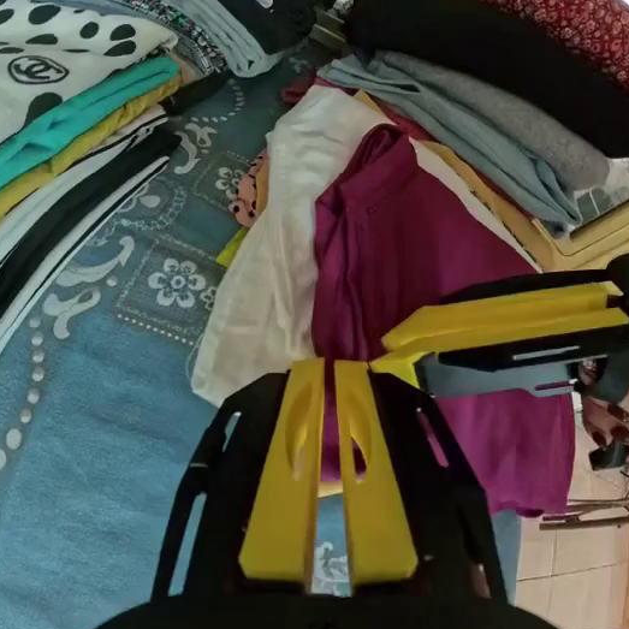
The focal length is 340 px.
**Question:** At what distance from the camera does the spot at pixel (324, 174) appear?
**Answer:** 23.8 cm

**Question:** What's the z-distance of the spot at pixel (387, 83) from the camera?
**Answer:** 32.7 cm

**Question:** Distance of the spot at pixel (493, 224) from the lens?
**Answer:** 32.9 cm

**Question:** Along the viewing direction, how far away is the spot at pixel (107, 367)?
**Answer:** 16.6 cm

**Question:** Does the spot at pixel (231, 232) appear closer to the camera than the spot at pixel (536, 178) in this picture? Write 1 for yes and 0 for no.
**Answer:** 1

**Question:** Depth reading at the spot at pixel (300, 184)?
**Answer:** 22.8 cm

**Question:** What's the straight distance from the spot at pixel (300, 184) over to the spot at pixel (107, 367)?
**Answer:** 16.8 cm

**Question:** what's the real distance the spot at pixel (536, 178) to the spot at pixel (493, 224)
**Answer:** 11.6 cm

